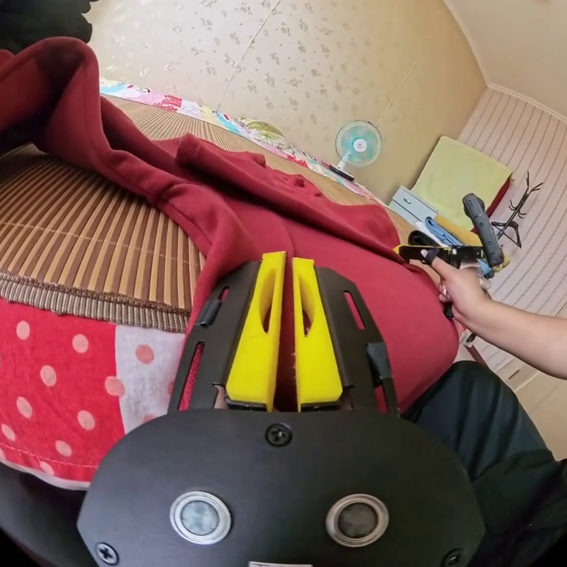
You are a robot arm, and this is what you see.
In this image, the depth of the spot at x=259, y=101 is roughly 1.36 metres.
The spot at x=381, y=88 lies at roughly 1.50 metres from the camera.
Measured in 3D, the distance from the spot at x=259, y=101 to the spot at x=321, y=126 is 0.64 metres.
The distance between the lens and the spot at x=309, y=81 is 1.34 metres.
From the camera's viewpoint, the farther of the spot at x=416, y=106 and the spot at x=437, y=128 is the spot at x=437, y=128.
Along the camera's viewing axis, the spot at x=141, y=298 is 0.11 metres out.
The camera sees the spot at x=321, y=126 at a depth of 1.67 metres.
